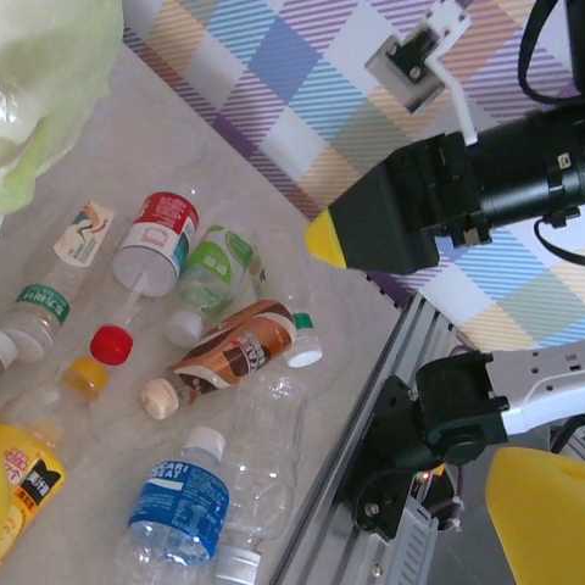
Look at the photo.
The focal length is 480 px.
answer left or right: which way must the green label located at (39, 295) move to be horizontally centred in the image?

right

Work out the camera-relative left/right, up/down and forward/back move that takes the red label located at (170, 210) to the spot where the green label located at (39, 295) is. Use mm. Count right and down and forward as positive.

(-83, 84, -111)

